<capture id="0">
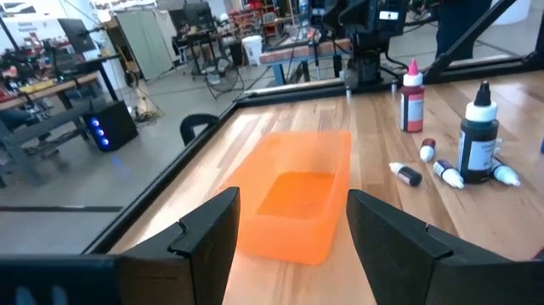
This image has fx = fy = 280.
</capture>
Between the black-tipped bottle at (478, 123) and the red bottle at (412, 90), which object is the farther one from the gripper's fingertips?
The red bottle
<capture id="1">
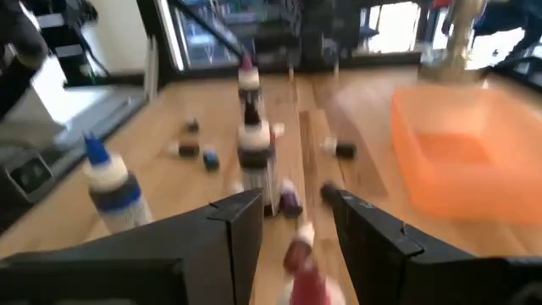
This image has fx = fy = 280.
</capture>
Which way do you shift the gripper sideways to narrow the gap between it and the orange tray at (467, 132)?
Right
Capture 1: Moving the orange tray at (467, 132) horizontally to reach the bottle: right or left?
Left
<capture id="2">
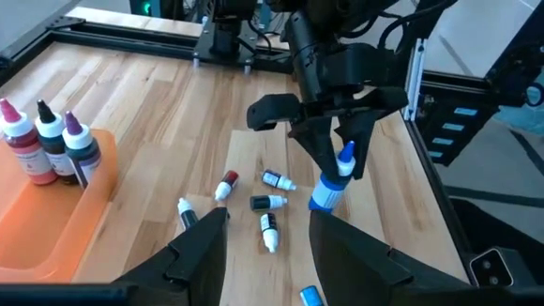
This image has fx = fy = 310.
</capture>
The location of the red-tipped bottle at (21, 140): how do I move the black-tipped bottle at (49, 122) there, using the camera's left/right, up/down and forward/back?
3.2cm to the left / 1.9cm down / 0.1cm forward
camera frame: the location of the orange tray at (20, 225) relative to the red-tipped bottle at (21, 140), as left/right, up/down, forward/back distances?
1.5cm to the left / 9.8cm down / 1.7cm forward
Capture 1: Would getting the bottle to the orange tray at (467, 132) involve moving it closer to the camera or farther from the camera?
Farther
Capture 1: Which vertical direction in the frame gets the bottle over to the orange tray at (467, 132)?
Up
